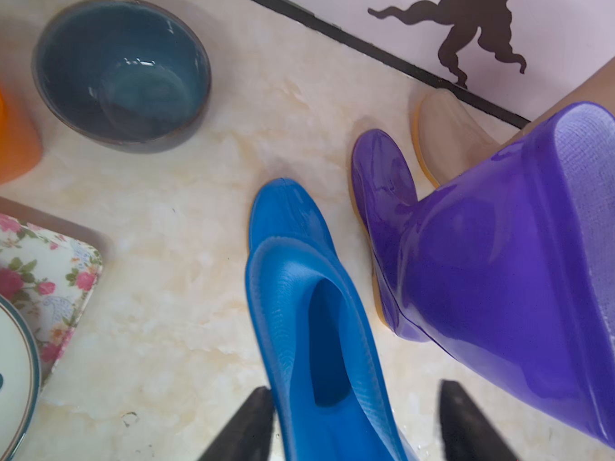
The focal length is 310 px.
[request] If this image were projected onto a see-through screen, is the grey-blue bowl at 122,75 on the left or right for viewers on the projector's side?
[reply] left
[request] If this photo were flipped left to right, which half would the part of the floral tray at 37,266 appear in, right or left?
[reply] right
